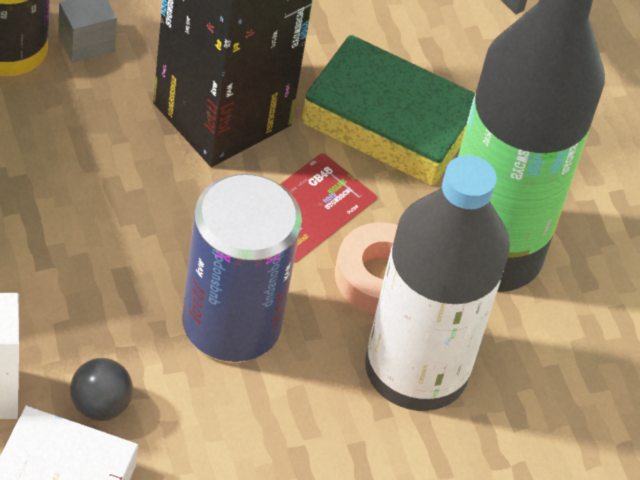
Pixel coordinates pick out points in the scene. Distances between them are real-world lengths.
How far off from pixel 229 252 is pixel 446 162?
25.6 centimetres

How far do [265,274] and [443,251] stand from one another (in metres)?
0.118

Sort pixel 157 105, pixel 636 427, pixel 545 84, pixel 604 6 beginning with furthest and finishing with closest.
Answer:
pixel 604 6 → pixel 157 105 → pixel 636 427 → pixel 545 84

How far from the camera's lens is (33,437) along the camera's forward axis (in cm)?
134.0

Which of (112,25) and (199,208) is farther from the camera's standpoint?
(112,25)

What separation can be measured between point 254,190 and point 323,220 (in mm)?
154

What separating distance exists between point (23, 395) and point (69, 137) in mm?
215

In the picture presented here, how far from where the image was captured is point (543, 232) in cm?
144.2

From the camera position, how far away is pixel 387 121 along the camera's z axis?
4.989 ft

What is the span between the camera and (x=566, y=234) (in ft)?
4.988

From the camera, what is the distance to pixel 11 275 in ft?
4.733

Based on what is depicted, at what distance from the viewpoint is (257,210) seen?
4.414 ft

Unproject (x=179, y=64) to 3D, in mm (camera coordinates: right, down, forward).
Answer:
(-96, -119, 1484)

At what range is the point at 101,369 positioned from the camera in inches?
53.53

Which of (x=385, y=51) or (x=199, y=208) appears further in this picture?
(x=385, y=51)

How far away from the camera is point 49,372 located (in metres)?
1.401

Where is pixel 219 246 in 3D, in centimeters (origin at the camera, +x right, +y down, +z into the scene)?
(-6.1, 0.4, 132.8)
